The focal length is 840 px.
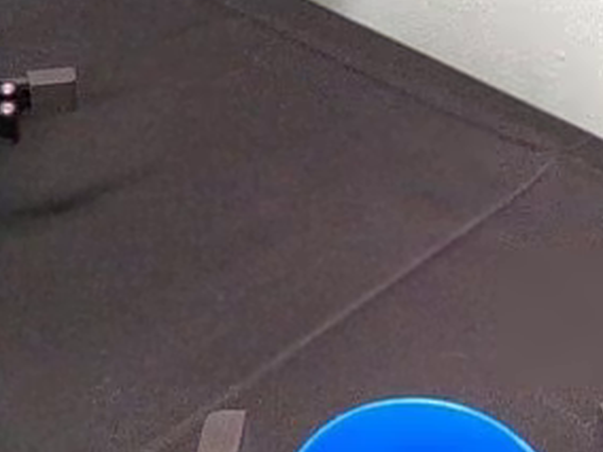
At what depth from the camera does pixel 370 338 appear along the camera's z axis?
35.2 centimetres

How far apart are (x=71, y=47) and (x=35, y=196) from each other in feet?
0.533

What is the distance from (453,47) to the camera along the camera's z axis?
2.961 feet

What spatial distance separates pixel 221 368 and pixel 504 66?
0.612 metres

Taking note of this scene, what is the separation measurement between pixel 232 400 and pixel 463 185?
0.592 ft

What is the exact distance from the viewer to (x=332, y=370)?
0.339 metres

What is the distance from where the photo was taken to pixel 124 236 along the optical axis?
405 mm

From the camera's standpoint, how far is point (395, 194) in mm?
432

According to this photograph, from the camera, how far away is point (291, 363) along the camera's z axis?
0.341 meters

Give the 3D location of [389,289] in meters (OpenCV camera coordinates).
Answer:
(0.040, 0.029, 0.375)

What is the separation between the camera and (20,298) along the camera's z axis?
37.2 centimetres

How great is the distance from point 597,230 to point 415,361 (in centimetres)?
13.2

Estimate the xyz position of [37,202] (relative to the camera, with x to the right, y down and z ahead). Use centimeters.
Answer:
(-13.0, -1.2, 42.6)

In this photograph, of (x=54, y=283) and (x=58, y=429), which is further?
(x=54, y=283)

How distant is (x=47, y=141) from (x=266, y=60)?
15.1cm

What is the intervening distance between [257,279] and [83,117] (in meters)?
0.172

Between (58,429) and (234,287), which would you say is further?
(234,287)

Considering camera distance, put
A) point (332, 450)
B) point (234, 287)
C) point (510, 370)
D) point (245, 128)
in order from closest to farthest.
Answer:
point (332, 450) < point (510, 370) < point (234, 287) < point (245, 128)

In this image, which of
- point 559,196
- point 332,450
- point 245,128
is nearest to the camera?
point 332,450

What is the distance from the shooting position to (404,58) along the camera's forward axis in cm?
55.1

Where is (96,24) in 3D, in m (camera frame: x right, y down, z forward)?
(-0.139, -0.138, 0.585)

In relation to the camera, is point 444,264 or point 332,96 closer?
point 444,264

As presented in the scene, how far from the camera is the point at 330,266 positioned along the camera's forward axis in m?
0.388
